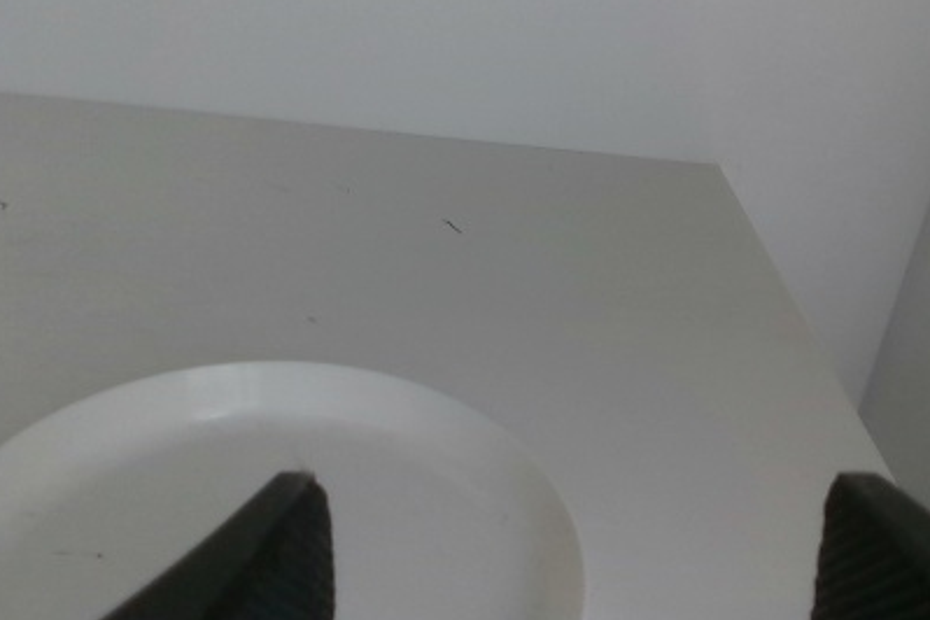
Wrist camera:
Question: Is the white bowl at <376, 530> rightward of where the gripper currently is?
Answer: no

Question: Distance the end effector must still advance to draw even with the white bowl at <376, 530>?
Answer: 7.5 in

